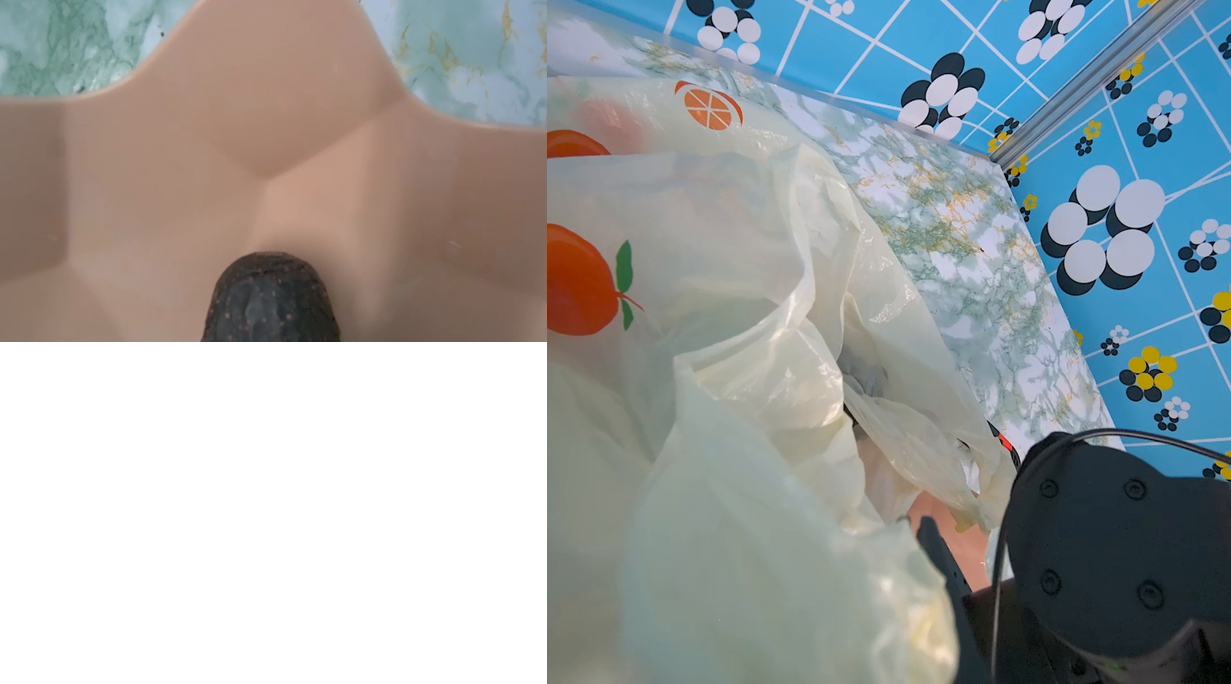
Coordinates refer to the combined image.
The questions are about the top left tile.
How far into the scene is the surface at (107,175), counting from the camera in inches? 3.5 inches
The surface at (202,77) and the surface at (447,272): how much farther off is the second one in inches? 1.0 inches
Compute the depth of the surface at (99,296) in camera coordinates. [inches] 4.0 inches
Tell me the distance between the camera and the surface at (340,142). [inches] 3.8 inches
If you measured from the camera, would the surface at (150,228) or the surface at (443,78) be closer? The surface at (150,228)
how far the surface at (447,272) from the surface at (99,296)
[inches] 4.6 inches
